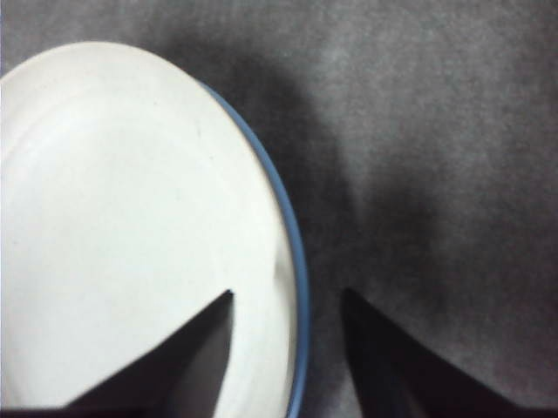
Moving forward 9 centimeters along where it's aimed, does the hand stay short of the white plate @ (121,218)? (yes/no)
No
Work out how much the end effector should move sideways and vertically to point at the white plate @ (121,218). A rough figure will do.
Left: 7 centimeters and up: 0 centimeters
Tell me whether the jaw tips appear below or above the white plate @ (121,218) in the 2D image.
Below
